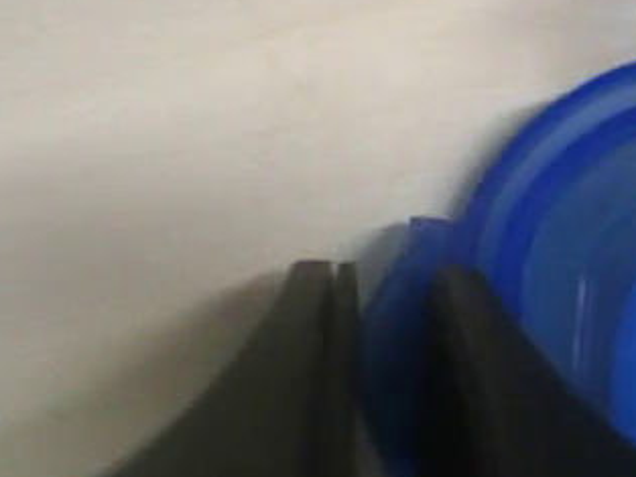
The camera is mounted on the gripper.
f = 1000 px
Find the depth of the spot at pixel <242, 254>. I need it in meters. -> About 0.132 meters.
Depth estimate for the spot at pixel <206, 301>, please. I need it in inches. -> About 5.2 inches.
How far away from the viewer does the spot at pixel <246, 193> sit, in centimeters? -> The depth is 13.2 centimeters.
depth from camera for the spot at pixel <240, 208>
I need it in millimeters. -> Looks like 132 millimeters.
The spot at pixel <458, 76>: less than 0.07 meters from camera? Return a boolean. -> false
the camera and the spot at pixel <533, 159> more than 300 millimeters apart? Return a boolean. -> false
